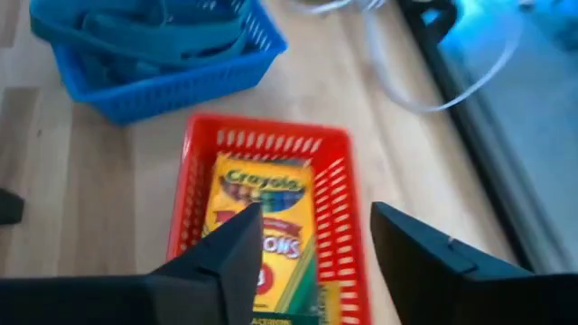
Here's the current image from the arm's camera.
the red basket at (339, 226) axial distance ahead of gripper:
3.2 inches
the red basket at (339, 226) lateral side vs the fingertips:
right
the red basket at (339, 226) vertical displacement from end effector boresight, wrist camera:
down by 2.3 inches
